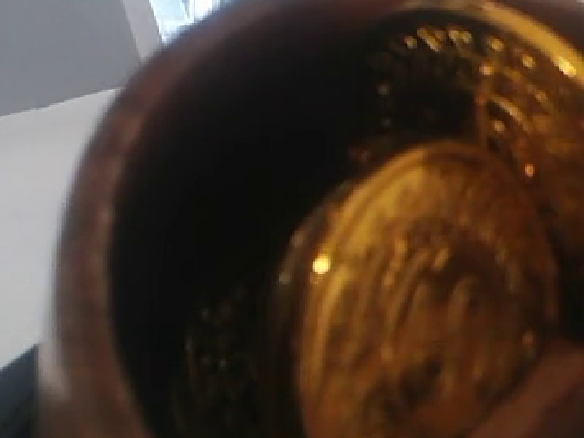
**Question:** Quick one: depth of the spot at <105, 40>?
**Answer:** I'd estimate 1013 mm.

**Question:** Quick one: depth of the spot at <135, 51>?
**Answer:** I'd estimate 1013 mm.

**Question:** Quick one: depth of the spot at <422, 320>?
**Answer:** I'd estimate 85 mm.

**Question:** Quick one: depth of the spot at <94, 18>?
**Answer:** I'd estimate 1024 mm.

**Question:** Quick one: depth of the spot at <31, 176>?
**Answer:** I'd estimate 592 mm.

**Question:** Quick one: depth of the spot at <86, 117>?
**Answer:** I'd estimate 615 mm.

